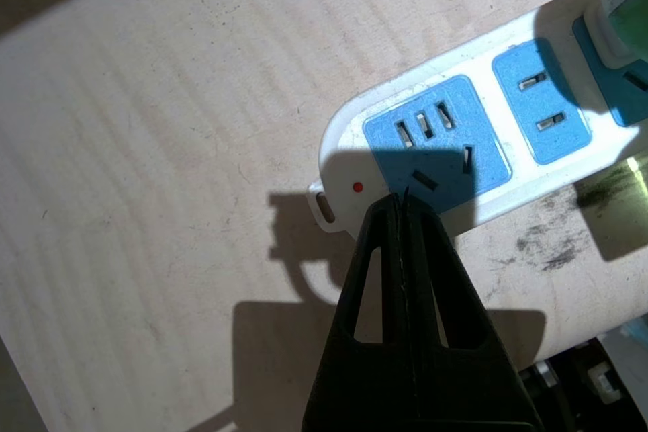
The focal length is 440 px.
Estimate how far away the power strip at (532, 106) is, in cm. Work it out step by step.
Actual size ≈ 5.1 cm
Edge pixels: (497, 28), (568, 184)
Size in the image = sqrt((568 - 497)^2 + (184 - 28)^2) = 171 px
Depth = focal length * actual size / size in the image = 440 * 5.1 / 171 = 13.1 cm
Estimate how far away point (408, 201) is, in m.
0.12
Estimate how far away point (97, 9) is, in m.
0.18
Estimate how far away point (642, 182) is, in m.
0.16
